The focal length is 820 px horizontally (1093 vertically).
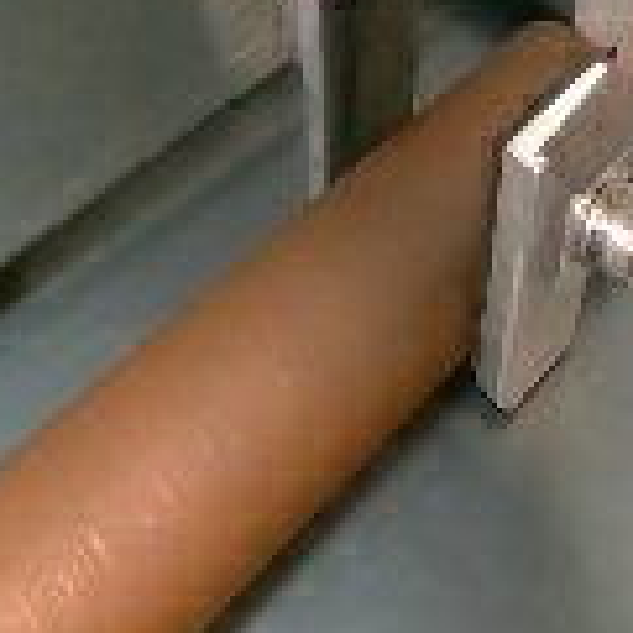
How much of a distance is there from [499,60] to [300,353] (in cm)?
6.5

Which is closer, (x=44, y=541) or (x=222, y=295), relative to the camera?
(x=44, y=541)

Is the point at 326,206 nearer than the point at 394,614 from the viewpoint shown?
No

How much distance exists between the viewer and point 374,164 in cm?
14.7

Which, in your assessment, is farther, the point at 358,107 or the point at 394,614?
the point at 358,107

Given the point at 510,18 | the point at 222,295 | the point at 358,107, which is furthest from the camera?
the point at 510,18

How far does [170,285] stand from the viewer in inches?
6.39

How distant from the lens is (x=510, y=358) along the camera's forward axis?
13.3cm

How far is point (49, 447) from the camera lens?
120 mm

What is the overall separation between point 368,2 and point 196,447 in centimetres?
6.5

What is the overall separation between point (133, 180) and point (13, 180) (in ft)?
0.087

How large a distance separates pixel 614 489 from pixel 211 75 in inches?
4.00

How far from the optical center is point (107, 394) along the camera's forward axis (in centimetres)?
12.4

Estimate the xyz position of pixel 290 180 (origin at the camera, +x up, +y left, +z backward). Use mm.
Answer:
(21, 5, -176)

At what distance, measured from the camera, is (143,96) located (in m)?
0.169

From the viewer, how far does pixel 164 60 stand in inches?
6.74

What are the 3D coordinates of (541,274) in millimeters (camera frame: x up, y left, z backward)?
(5, -35, -127)

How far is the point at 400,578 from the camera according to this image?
12.4 cm

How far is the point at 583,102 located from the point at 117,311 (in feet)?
0.292

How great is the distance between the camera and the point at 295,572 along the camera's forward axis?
12.6 cm

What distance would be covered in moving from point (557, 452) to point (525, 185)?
0.037 metres

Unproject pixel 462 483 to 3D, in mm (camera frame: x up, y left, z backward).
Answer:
(-21, -24, -132)

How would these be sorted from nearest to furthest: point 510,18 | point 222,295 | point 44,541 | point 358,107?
point 44,541, point 222,295, point 358,107, point 510,18
